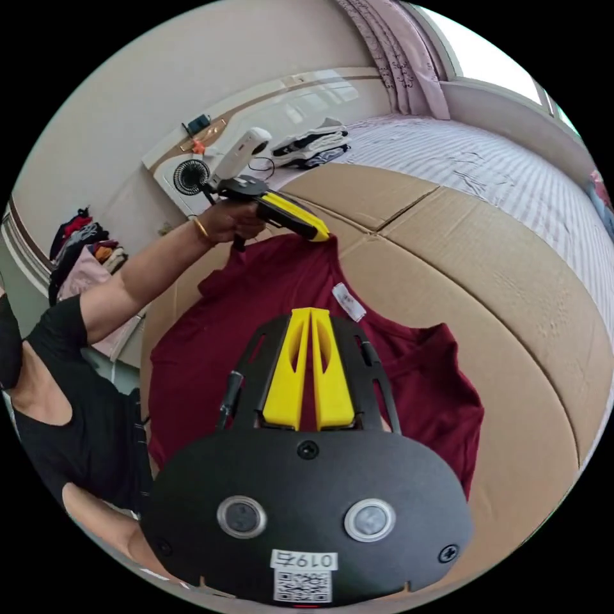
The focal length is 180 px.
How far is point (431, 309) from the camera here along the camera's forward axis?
0.17 meters

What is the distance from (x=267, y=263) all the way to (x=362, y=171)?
386 millimetres

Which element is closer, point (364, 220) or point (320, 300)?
point (320, 300)

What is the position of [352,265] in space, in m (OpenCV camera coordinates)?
(0.070, -0.066, 0.250)

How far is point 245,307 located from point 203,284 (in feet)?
0.45

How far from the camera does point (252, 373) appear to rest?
74 millimetres

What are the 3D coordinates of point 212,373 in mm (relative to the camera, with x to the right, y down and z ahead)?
(-140, 94, 243)

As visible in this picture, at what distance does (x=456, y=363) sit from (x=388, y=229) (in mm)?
223

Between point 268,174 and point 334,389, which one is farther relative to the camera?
point 268,174

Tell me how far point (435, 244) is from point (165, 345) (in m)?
0.55

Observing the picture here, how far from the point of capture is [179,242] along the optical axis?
0.825ft

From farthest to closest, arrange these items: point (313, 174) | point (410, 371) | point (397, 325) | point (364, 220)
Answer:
point (313, 174) → point (364, 220) → point (397, 325) → point (410, 371)

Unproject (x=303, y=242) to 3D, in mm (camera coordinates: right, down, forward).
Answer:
(-1, -122, 305)

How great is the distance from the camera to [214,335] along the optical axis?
28.1 centimetres

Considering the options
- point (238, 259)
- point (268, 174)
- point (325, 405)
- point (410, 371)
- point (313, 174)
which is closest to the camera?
point (325, 405)

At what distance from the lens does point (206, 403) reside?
0.22 metres

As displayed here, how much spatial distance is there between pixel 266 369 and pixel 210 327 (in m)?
0.27

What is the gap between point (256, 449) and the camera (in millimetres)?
43

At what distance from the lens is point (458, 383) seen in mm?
119

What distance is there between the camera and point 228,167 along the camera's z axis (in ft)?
0.63

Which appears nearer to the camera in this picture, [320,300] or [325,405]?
[325,405]

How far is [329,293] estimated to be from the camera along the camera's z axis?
23.3cm

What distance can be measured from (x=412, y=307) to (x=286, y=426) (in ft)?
0.62
